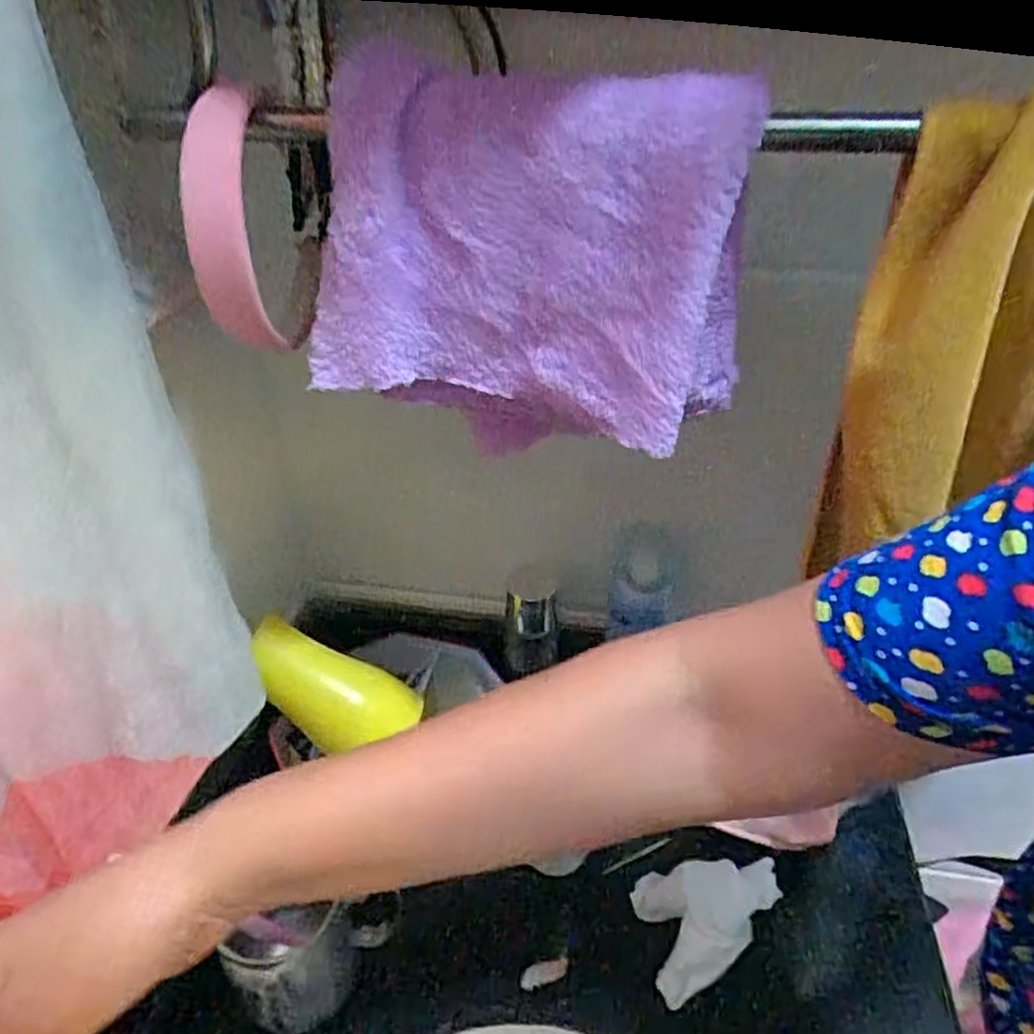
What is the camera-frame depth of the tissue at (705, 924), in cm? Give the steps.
Edge pixels: (631, 906), (774, 863)
Actual size across the view ≈ 10.6 cm
Size in the image = √((774 − 631)² + (906 − 863)²) = 149 px
Focal length ≈ 740 px
Distance from the camera = focal length × actual size / size in the image = 740 × 10.6 / 149 = 52.6 cm
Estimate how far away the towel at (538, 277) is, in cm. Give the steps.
Edge pixels: (324, 251), (738, 251)
Actual size across the view ≈ 19.0 cm
Size in the image = 738 − 324 = 414 px
Distance from the camera = focal length × actual size / size in the image = 740 × 19.0 / 414 = 34.0 cm
